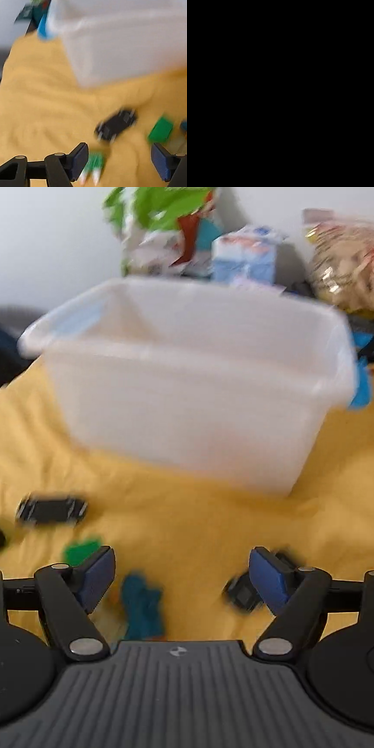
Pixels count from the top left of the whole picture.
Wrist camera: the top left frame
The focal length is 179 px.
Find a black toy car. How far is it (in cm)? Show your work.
Position in the image: (116, 125)
Endpoints: (98, 138), (133, 110)
Size in pixels = √((133 − 98)² + (138 − 110)²) = 45 px
Physical size ≈ 6.4 cm
Distance = focal length × physical size / size in pixels = 179 × 6.4 / 45 = 25.5 cm
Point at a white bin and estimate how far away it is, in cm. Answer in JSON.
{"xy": [129, 31], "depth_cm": 21.9}
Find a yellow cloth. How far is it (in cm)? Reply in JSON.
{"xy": [43, 98], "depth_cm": 28.7}
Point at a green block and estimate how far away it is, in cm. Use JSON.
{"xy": [160, 130], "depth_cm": 21.6}
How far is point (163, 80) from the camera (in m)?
0.298
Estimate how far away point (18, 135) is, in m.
0.245
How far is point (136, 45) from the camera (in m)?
0.244
